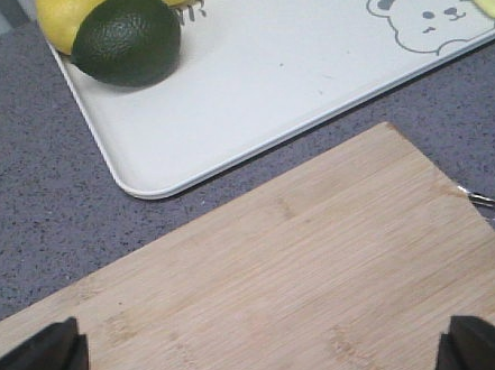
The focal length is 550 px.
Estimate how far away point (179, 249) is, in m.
0.344
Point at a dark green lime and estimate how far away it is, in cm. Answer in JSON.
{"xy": [126, 46], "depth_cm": 41.6}
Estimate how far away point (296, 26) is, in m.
0.478
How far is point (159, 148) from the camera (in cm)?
41.5
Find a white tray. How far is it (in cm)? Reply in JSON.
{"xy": [280, 55], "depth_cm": 45.9}
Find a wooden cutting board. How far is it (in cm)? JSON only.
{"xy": [265, 338], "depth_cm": 30.3}
